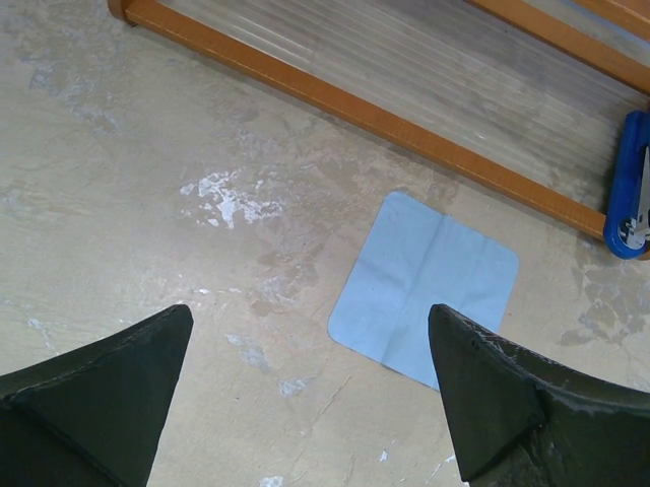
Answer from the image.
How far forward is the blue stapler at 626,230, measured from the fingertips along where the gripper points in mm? 153
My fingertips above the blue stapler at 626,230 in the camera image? no
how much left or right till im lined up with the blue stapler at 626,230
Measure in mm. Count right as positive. 263
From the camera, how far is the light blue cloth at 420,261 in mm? 328
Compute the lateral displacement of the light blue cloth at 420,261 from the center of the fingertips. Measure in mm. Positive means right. 84
